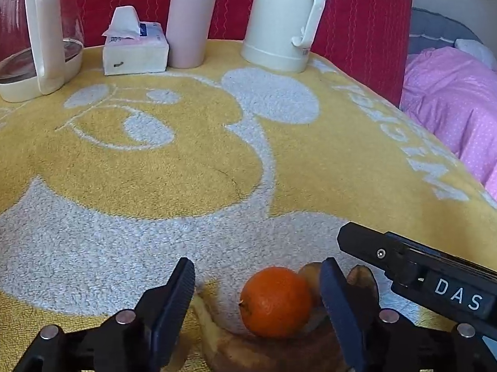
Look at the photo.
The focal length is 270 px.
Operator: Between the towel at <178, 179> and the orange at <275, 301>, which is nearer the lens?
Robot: The orange is closer to the camera.
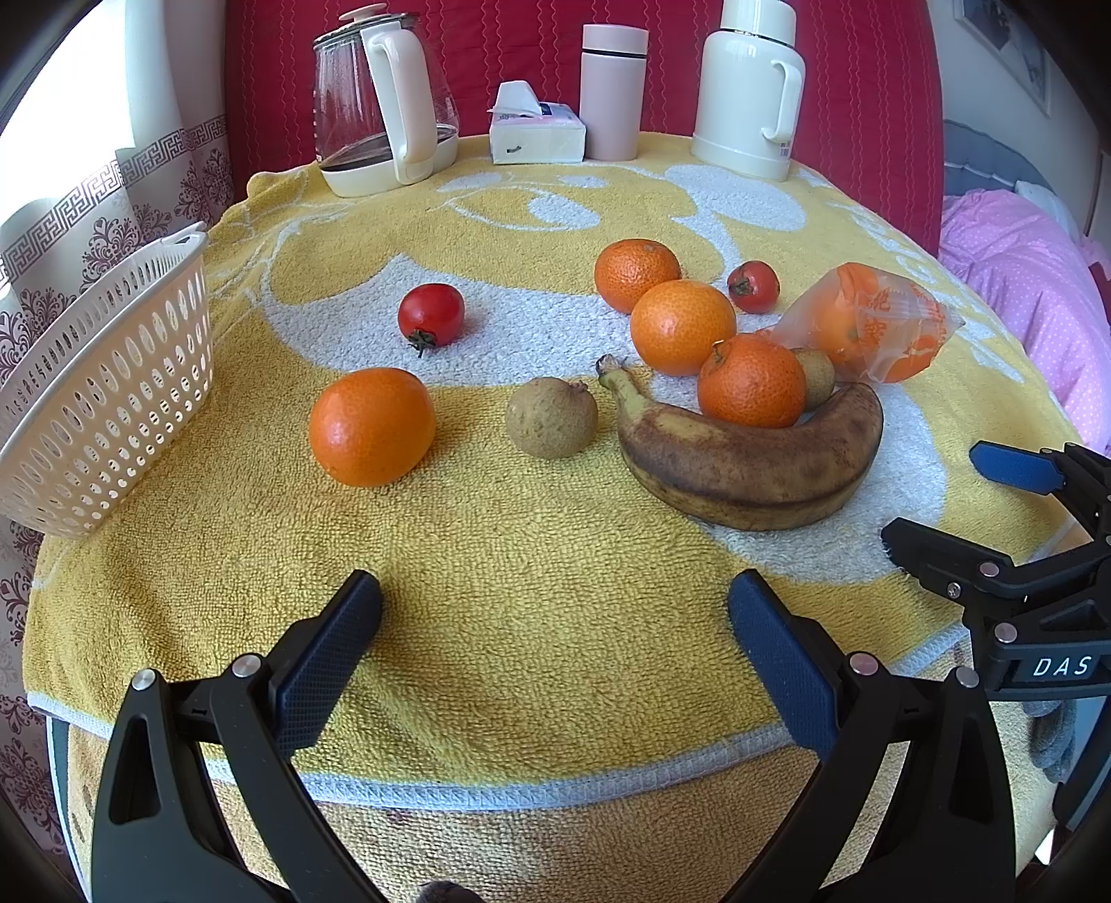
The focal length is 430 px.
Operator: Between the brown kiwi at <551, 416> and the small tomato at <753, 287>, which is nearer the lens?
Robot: The brown kiwi is closer to the camera.
